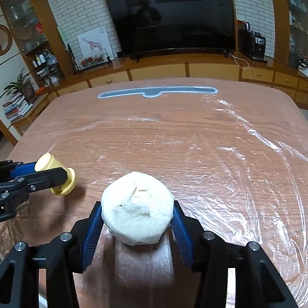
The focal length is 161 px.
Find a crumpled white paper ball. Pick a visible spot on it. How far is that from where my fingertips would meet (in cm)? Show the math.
Where the fingertips would meet: pixel (139, 212), depth ≈ 12.9 cm
Crumpled white paper ball: pixel (138, 213), depth ≈ 9.7 cm
Forward = object depth − fingertip depth = 9.7 − 12.9 = -3.2 cm
Right of the fingertips ≈ -0.1 cm
Down from the fingertips ≈ -0.8 cm
Straight-line distance = √(forward² + right² + down²) = √((-3.2)² + (-0.1)² + (-0.8)²) = 3.3 cm
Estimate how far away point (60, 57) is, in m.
1.46
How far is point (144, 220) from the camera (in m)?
0.10
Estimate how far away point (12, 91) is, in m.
1.28
